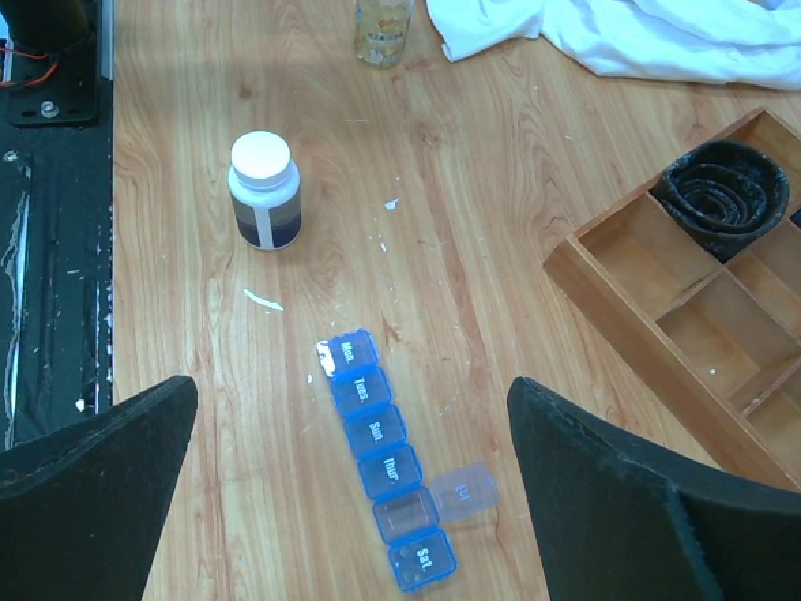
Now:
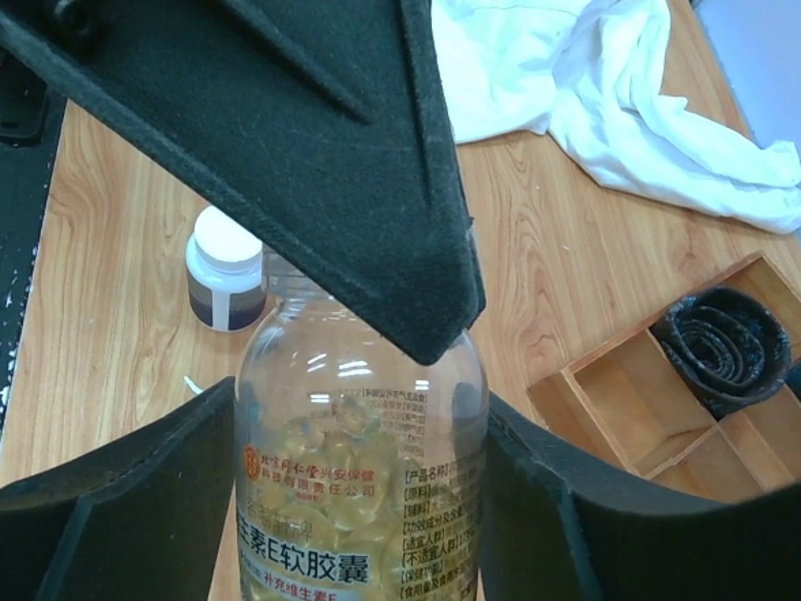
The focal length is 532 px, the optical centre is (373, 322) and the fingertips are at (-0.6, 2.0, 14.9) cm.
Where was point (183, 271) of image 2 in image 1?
[229, 206]
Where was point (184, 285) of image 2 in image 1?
[232, 218]
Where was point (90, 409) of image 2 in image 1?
[174, 323]
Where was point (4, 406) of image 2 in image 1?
[110, 328]
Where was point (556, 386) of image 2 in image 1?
[566, 255]
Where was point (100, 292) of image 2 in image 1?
[166, 233]
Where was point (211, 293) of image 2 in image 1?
[254, 211]
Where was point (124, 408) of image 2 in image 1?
[201, 319]
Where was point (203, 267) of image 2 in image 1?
[245, 189]
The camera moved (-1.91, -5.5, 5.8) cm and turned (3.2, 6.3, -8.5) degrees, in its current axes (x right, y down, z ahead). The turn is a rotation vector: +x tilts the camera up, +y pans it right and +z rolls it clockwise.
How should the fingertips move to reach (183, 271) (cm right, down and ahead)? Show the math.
Same point in image 1: (229, 206)
Lens distortion: small
With the camera's turn undone = (229, 206) rotated by (-3.2, -6.3, 8.5) degrees = (184, 208)
Parallax in y = 208 − 271 = -63 px
Pixels from centre = 208 − 322 = -114 px
Depth = (focal length × move down − pixels from centre × move ahead) ÷ parallax = (532 × (-5.5) − (-114) × 5.8) ÷ (-63) = (-2926 − (-661.2)) ÷ (-63) = -2264.8 ÷ (-63) = 35.9 cm
Right of the camera = (x − centre x) × depth ÷ focal length = (183 − 373) × 35.9 ÷ 532 = -12.8 cm
Down from the camera = (y − centre y) × depth ÷ focal length = (271 − 322) × 35.9 ÷ 532 = -3.4 cm
From the fingertips = (right, down, depth) − fingertips = (-12.8, -3.4, 35.9) − (-0.6, 2.0, 14.9) = (-12.2, -5.4, 21.0) cm
Between the fingers? no
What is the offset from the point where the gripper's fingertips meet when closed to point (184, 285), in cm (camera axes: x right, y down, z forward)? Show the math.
Same point in image 1: (232, 218)
Lens distortion: small
With the camera's turn undone = (232, 218) rotated by (-3.2, -6.3, 8.5) degrees = (185, 221)
Parallax in y = 221 − 285 = -64 px
Pixels from centre = 221 − 322 = -101 px
Depth = (focal length × move down − pixels from centre × move ahead) ÷ parallax = (532 × (-5.5) − (-101) × 5.8) ÷ (-64) = (-2926 − (-585.8)) ÷ (-64) = -2340.2 ÷ (-64) = 36.6 cm
Right of the camera = (x − centre x) × depth ÷ focal length = (184 − 373) × 36.6 ÷ 532 = -13.0 cm
Down from the camera = (y − centre y) × depth ÷ focal length = (285 − 322) × 36.6 ÷ 532 = -2.5 cm
From the fingertips = (right, down, depth) − fingertips = (-13.0, -2.5, 36.6) − (-0.6, 2.0, 14.9) = (-12.4, -4.5, 21.7) cm
Between the fingers? no
